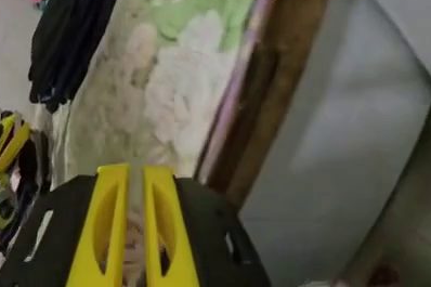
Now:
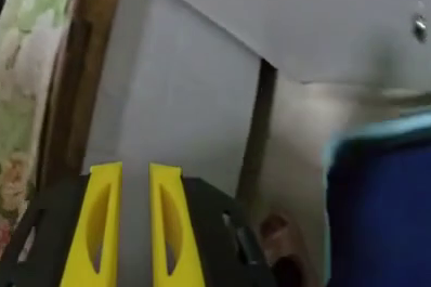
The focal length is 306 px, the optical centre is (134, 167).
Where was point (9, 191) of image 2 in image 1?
hidden
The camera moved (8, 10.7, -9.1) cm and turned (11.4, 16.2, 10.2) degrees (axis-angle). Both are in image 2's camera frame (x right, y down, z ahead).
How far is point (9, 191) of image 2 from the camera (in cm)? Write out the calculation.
Match in image 1: hidden, so can't triangulate
Estimated depth ≈ 38.3 cm
